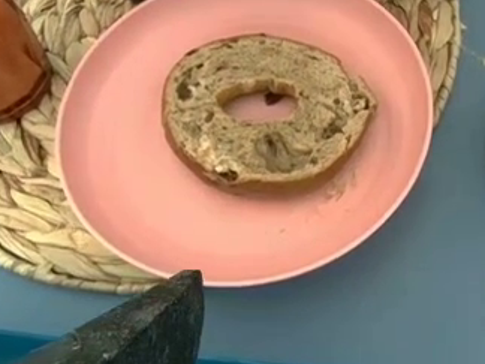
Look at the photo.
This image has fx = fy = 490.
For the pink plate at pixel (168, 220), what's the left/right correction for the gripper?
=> left: 0.088 m
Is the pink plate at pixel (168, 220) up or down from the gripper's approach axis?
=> down
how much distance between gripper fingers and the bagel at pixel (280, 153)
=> 0.146 m
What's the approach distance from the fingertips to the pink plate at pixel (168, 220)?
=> 0.139 m
